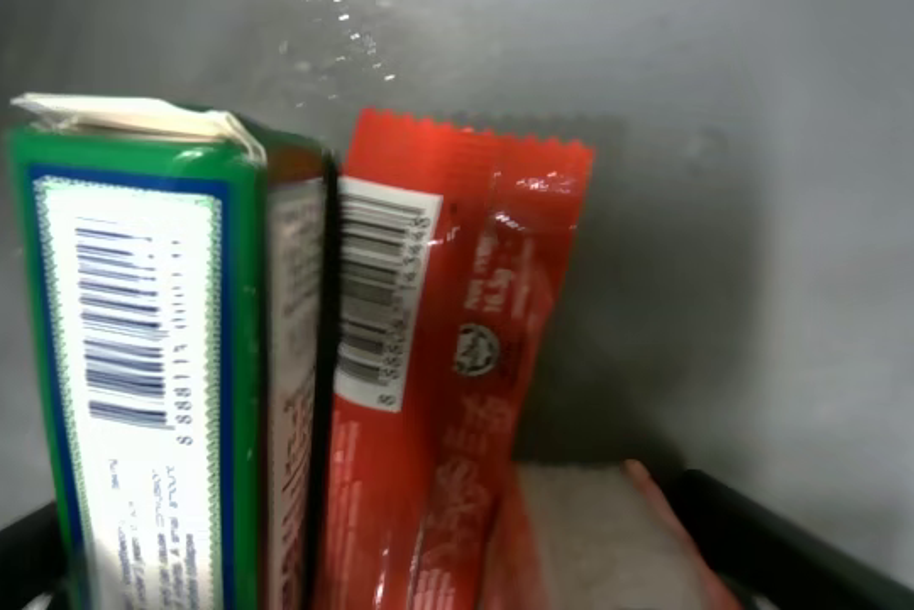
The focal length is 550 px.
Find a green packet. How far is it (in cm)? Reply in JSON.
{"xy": [175, 194], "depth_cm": 5.6}
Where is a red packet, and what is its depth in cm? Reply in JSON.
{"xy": [461, 195], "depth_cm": 7.5}
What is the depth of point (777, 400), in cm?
9.2
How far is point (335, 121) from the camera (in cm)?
8.6
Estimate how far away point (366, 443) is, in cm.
8.4
